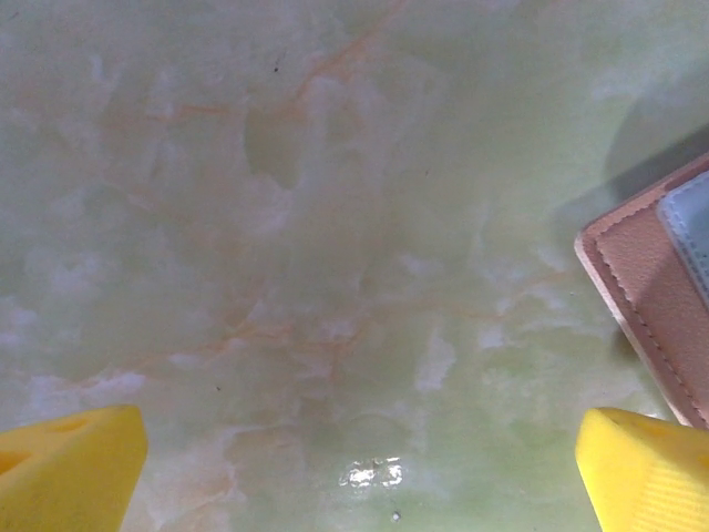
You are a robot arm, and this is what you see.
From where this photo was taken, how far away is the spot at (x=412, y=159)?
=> about 0.101 meters
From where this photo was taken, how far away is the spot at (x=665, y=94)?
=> about 0.093 meters
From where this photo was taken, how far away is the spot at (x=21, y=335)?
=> about 0.118 meters
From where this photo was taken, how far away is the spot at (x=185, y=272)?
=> about 0.111 meters
